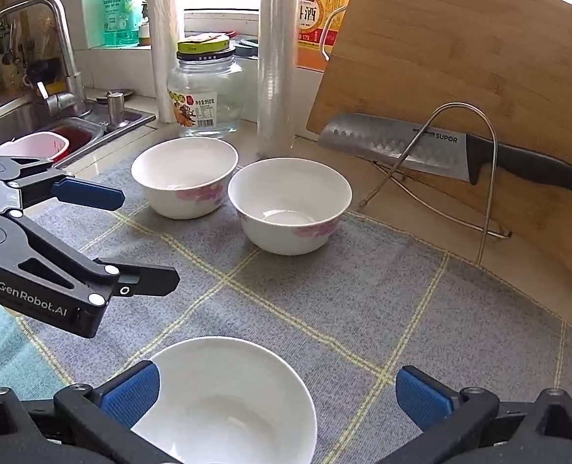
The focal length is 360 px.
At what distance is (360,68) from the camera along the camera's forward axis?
37.7 cm

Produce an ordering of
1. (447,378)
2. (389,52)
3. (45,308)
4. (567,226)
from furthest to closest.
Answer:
(389,52), (567,226), (447,378), (45,308)

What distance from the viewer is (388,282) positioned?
0.321m

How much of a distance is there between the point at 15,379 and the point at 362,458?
0.894ft

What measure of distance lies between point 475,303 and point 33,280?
1.106 feet

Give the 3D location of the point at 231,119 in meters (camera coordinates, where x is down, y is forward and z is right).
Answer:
(-0.165, 0.515, -0.078)

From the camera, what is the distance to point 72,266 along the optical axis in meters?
0.149

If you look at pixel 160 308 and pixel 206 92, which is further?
pixel 206 92

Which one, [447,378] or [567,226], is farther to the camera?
[567,226]

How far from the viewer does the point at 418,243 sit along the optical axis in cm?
36.2

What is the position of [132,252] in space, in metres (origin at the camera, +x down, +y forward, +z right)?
(0.017, 0.332, -0.147)

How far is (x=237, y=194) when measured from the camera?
1.112 ft

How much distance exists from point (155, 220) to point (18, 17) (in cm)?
100.4

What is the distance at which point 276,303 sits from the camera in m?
0.298

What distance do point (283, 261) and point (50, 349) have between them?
0.222 metres

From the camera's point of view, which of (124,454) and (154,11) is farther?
(154,11)

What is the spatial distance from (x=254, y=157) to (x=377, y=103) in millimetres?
186

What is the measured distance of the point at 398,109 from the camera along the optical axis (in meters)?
0.361

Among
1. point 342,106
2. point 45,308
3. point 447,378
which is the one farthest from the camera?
point 342,106

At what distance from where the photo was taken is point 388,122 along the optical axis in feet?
1.190

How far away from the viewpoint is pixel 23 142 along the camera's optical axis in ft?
1.875

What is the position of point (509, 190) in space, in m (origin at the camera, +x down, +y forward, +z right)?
(-0.047, 0.304, 0.212)

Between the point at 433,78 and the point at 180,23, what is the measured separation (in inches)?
15.15
